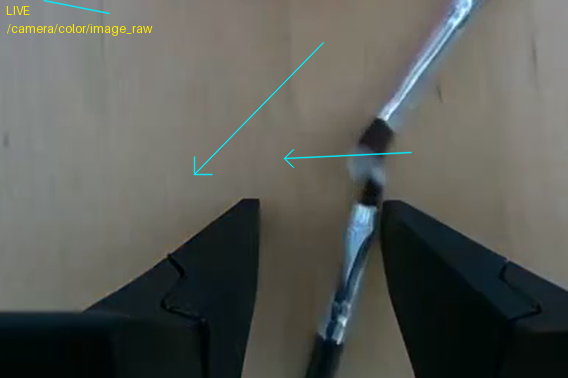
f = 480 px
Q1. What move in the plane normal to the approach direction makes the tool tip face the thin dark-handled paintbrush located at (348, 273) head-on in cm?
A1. right 0.6cm, down 1.1cm

